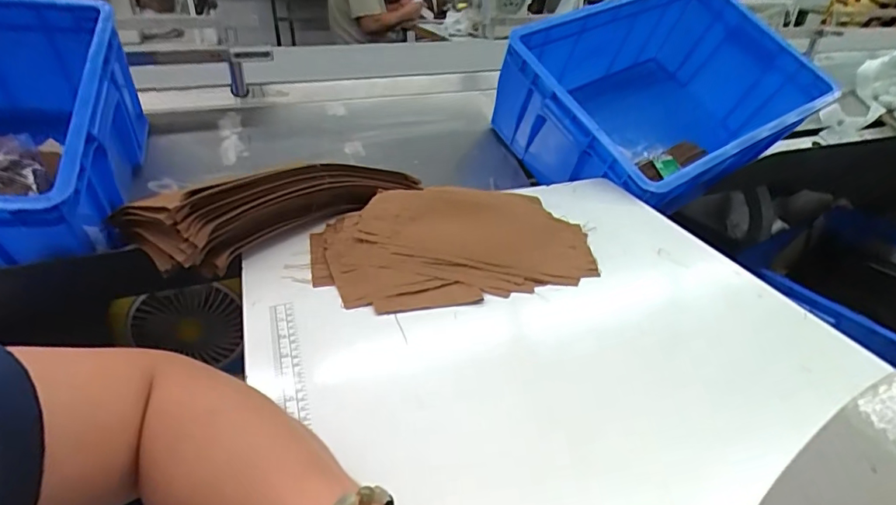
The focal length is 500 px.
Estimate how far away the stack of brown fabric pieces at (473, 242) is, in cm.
57.1
